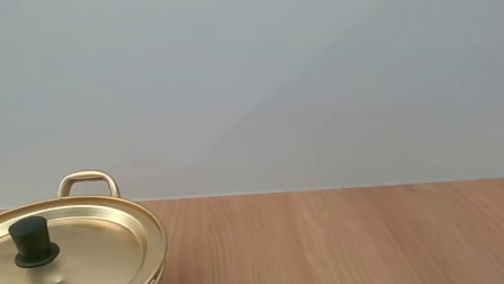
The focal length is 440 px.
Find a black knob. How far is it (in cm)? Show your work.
Location: (37, 250)
Edges: (21, 220), (41, 265)
Span in the image = sqrt((41 - 21)**2 + (265 - 220)**2) = 49 px
Physical span ~ 3.1 cm
Depth = focal length * physical span / span in the image = 440 * 3.1 / 49 = 27.8 cm
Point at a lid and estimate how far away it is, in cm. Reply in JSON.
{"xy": [39, 276], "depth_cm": 26.1}
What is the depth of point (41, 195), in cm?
50.8
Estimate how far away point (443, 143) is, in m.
0.48
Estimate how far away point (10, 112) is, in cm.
45.6
